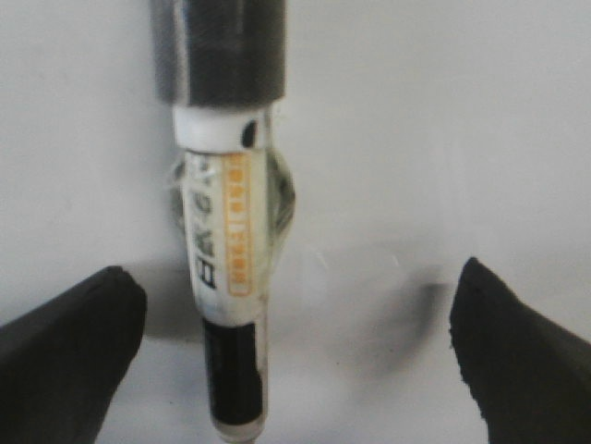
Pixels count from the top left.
- What's the distance to the point at x=176, y=325 from the camera position? Answer in a sentence.
- From the lens, the point at x=176, y=325 is about 12.7 centimetres away.
- How far does the camera sit from the point at x=295, y=391? Answer in a sentence.
- In camera coordinates, the point at x=295, y=391 has a depth of 14.6 centimetres.
- From where this photo was taken, how far away is the point at x=576, y=231? Answer in a sentence.
- The point at x=576, y=231 is at a depth of 13.0 centimetres.
- Give me the range from the camera to the point at x=180, y=30. Answer in a sentence.
- Measured from the camera, the point at x=180, y=30 is 7.5 centimetres away.
- How far do you reckon the point at x=176, y=325 is from the point at x=96, y=140? Answer in a sentence.
- A straight line from the point at x=176, y=325 to the point at x=96, y=140 would be 5.5 centimetres long.
- How far back from the lens is the point at x=453, y=15? Answer in a sentence.
- The camera is separated from the point at x=453, y=15 by 10.2 centimetres.
